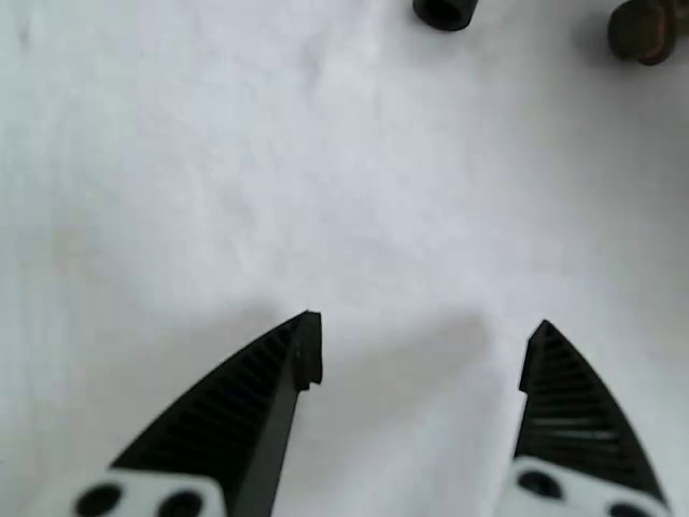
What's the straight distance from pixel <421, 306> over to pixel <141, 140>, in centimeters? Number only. 10.8
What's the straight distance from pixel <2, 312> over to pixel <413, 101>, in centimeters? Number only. 15.3
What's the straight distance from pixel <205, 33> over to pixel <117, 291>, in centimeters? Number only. 9.2
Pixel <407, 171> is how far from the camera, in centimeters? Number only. 15.5
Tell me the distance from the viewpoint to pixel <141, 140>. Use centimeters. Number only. 16.5
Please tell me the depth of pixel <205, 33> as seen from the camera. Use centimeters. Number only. 16.8
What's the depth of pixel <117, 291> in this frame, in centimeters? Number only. 16.0
